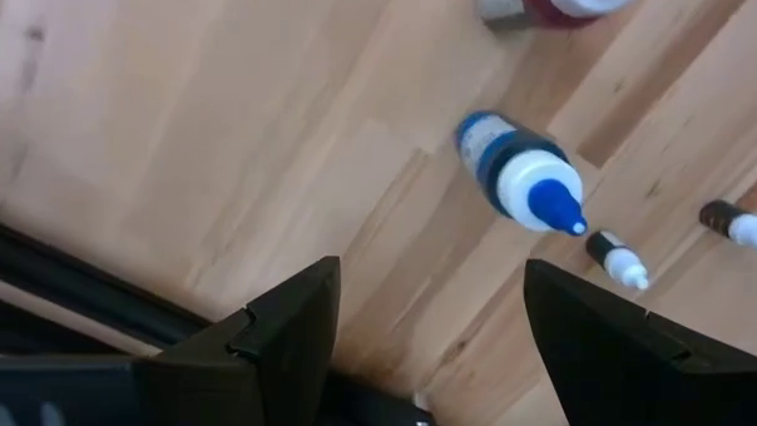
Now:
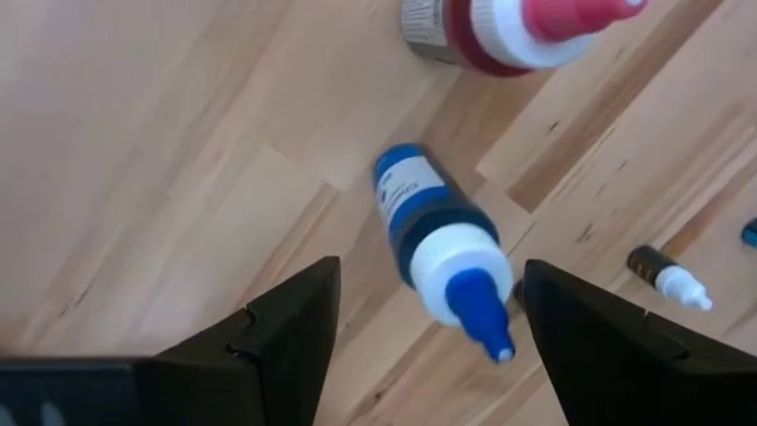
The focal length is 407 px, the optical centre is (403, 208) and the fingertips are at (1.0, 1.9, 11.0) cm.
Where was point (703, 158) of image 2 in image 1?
out of view
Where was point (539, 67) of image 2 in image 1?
[599, 11]
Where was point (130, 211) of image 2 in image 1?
[265, 175]
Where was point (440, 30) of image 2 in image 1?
out of view
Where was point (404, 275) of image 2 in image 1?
[496, 205]
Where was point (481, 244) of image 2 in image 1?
[554, 162]
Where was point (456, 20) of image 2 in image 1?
out of view
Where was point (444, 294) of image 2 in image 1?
[526, 202]
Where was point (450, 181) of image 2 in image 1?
[524, 128]
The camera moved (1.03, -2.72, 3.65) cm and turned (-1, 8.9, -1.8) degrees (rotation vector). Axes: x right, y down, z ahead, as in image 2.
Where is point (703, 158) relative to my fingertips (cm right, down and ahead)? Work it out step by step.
Same point in image 1: out of view, so can't triangulate
Depth by eye: about 22.8 cm
Right of the camera: about 17.1 cm
Down from the camera: about -2.9 cm
From the fingertips = (right, down, depth) - fingertips = (17.1, -2.9, 22.8) - (1.0, 1.9, 11.0) = (16.1, -4.8, 11.8) cm
Is that point where the fingertips would close? no
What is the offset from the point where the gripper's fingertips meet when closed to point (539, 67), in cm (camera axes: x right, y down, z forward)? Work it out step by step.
Same point in image 1: (599, 11)
Lens distortion: small
Corrected for the turn = (599, 11) rotated by (1, -8.9, 1.8) degrees = (533, 19)
Parallax in y = 19 - 67 = -48 px
Pixels from centre = 19 - 208 = -189 px
Depth = (focal length * move down - pixels from centre * move ahead) / parallax = (407 * (-2.72) - (-189) * 3.65) / (-48) = (-1107.04 - (-689.85)) / (-48) = -417.19 / (-48) = 8.7 cm
Right of the camera = (x - centre x) * depth / focal length = (539 - 403) * 8.7 / 407 = 2.9 cm
Down from the camera = (y - centre y) * depth / focal length = (67 - 208) * 8.7 / 407 = -3.0 cm
From the fingertips = (right, down, depth) - fingertips = (2.9, -3.0, 8.7) - (1.0, 1.9, 11.0) = (1.9, -4.9, -2.3) cm
Is that point where the fingertips would close? no
